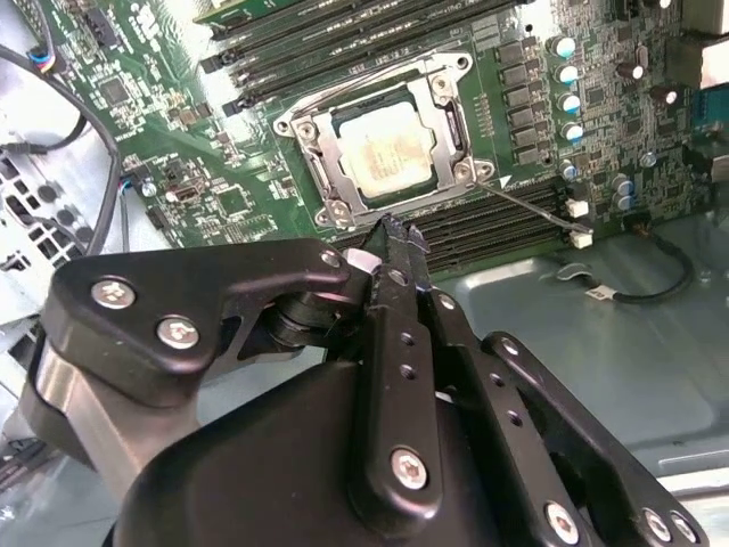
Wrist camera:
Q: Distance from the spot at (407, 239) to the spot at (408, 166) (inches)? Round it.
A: 4 inches
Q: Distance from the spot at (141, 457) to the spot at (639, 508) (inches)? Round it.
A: 3 inches
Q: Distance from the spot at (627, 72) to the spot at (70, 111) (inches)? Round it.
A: 11 inches
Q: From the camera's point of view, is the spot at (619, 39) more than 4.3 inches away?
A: Yes
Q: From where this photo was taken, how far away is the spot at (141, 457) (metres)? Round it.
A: 0.06 metres
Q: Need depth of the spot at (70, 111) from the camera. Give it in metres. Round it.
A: 0.25 metres
